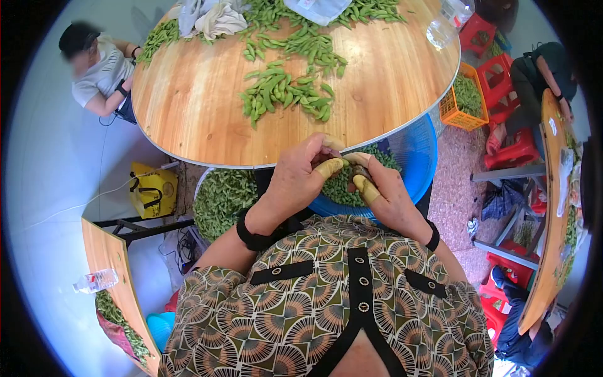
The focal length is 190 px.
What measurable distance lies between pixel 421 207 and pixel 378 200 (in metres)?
0.352

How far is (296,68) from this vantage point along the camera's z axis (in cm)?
34.0

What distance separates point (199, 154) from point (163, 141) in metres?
0.137

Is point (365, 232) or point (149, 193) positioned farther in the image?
point (149, 193)

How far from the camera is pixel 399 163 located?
21.49 inches

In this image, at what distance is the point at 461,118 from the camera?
0.839m

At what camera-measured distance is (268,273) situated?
0.209 metres

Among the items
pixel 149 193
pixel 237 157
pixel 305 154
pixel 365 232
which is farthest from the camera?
pixel 149 193

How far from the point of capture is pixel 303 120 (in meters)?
0.333

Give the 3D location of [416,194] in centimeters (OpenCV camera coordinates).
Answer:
(28.8, 2.2, 42.0)

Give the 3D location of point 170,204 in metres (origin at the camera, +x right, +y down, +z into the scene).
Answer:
(-0.887, 0.133, 1.100)

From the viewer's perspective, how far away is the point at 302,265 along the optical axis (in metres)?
0.213

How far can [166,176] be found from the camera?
3.634ft

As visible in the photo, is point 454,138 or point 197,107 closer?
point 197,107

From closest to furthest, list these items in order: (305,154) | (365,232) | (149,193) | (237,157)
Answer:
(305,154) < (365,232) < (237,157) < (149,193)

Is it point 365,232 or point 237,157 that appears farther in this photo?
point 237,157

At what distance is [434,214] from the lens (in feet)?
3.223

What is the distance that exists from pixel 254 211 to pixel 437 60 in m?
0.504

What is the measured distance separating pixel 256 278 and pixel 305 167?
0.148 metres

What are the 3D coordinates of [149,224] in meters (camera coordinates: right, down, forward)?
(-1.123, 0.290, 1.089)

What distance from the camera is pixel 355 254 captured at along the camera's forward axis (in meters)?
0.221

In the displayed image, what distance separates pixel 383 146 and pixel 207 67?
562 mm

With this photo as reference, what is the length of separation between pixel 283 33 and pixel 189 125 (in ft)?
1.002
